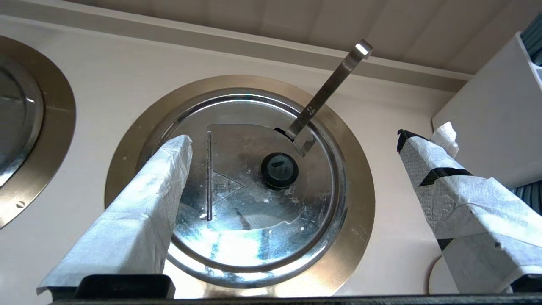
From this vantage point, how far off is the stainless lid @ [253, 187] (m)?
0.313 meters

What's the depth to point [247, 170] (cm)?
32.1 centimeters

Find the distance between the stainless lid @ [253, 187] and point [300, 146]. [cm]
8.2 centimeters

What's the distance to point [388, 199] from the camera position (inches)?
13.5 inches

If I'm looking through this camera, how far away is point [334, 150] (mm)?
352 millimeters

